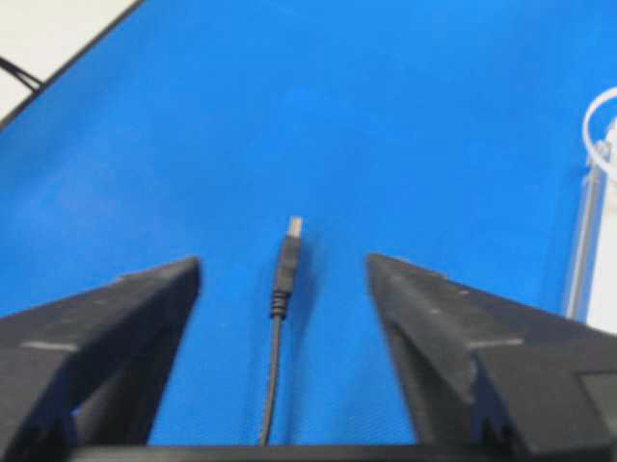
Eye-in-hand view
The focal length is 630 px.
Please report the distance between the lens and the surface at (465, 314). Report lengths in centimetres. approx. 10 cm
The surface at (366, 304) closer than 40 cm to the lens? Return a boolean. true
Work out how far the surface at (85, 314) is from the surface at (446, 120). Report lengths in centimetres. approx. 26 cm
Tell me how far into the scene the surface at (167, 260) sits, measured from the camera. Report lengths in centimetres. approx. 26 cm
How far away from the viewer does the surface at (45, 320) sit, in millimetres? approx. 94 mm
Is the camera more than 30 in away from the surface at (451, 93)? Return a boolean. false
